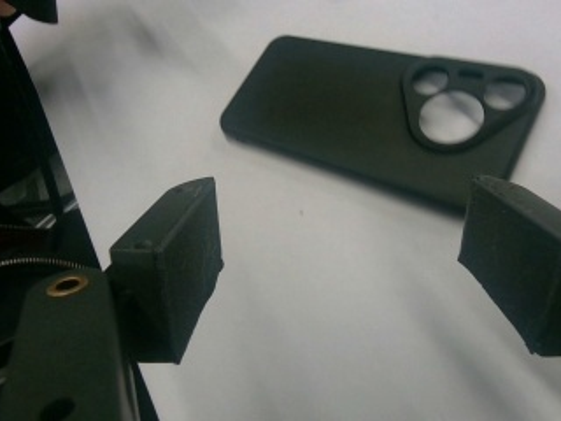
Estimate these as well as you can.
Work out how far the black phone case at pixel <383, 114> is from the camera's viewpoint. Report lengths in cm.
About 18.6cm.

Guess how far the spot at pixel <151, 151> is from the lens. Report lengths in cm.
About 26.7cm from the camera.

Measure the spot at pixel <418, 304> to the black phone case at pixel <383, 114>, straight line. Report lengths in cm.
I'd say 9.3cm.

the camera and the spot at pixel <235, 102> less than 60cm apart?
yes

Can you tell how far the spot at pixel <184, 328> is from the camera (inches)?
3.2in.

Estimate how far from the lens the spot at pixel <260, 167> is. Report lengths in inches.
It's 8.6in away.

